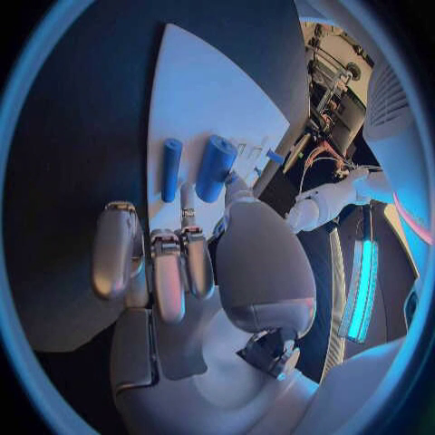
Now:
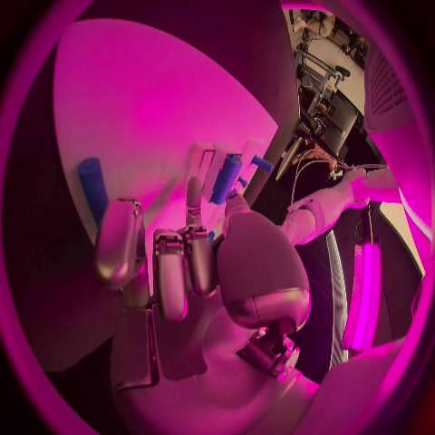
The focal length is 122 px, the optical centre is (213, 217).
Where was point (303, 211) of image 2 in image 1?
[308, 201]
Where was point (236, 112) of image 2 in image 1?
[260, 115]
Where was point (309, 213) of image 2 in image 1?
[314, 204]
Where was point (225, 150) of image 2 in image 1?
[251, 145]
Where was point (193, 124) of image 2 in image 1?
[233, 124]
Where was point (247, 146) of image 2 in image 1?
[265, 141]
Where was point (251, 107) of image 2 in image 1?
[271, 111]
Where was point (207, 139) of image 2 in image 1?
[239, 135]
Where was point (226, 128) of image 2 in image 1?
[252, 127]
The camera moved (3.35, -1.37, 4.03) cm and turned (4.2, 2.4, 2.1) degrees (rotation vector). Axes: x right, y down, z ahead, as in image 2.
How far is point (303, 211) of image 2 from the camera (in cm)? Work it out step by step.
In image 1: (308, 201)
Lens distortion: too large to triangulate
Estimated depth ≈ 30.5 cm
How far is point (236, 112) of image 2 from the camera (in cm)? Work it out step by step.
In image 1: (260, 115)
Lens distortion: too large to triangulate
Estimated depth ≈ 12.9 cm
